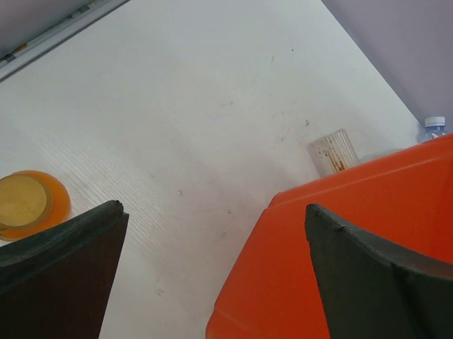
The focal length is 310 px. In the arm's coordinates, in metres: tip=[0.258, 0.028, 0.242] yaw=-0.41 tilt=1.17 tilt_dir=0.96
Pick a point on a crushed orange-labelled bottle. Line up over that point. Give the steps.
Crushed orange-labelled bottle: at (28, 203)
Going straight down, the gripper lands at: (135, 231)
Error right in the image ≈ -0.095 m
Error up in the image ≈ 0.011 m
Image right, in the arm's axes = (cos(yaw), sin(yaw)) = (cos(-0.41), sin(-0.41)) = (0.917, -0.399)
Image up, in the arm's axes = (-sin(yaw), cos(yaw)) = (0.399, 0.917)
Move = error right × image right + error up × image up = -0.095 × (0.917, -0.399) + 0.011 × (0.399, 0.917) = (-0.083, 0.048) m
Goal = tip + move = (0.258, 0.028) + (-0.083, 0.048) = (0.175, 0.076) m
Length of the move = √((-0.083)² + 0.048²) = 0.096 m
Lined up to begin with (within 0.02 m)? 0.096 ≥ 0.02, so no
